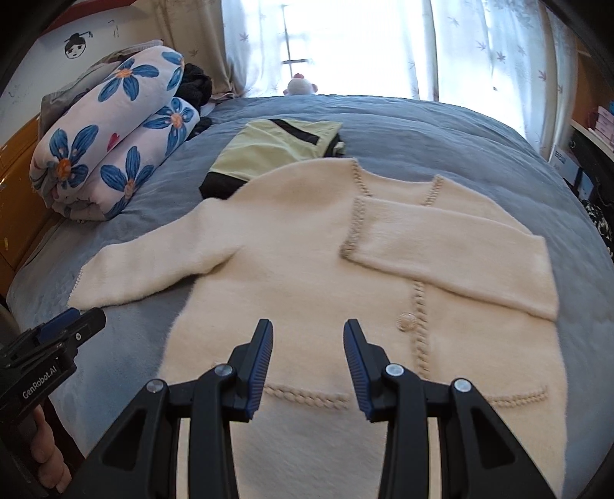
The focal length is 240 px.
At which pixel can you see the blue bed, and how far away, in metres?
[441,127], 0.627 metres

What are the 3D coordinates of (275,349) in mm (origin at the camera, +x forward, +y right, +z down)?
(234, -34, 89)

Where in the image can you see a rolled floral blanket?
(111,150)

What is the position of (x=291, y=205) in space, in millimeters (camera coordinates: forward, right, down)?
(388, -27, -98)

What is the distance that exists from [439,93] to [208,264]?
1.272 metres

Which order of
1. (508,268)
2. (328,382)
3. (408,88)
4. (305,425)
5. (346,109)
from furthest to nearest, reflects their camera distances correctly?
(408,88)
(346,109)
(508,268)
(328,382)
(305,425)

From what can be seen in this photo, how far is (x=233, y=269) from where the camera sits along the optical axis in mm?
311

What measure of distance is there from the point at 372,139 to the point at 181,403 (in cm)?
64.2

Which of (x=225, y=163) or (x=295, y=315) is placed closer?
(x=295, y=315)

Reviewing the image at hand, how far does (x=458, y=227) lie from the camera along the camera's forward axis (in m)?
0.314

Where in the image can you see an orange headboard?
[15, 161]

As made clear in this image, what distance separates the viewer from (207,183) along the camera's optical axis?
42.9cm

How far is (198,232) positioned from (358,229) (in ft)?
0.829

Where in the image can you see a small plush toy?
(301,85)

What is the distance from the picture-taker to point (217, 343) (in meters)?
0.241

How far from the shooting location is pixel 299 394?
0.199 meters

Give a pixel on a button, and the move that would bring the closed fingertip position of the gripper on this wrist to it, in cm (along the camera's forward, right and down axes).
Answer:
(407, 321), offset (10.7, 10.8, 2.6)

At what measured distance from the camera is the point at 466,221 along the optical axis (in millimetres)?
322

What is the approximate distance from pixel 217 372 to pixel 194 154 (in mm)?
748

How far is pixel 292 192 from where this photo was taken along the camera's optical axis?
0.393 meters

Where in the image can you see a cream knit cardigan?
(307, 269)

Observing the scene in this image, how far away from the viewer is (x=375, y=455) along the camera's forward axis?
0.490ft
